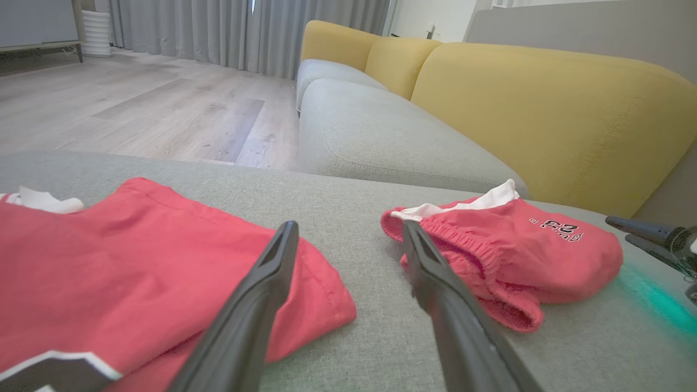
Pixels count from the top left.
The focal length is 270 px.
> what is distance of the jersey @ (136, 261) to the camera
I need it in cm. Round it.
16 cm
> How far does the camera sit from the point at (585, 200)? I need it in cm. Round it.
64 cm
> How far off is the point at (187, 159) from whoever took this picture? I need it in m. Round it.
1.06 m
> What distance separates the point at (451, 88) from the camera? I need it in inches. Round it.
45 in
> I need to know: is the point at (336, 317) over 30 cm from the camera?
No
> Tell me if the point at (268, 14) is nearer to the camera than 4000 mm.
Yes
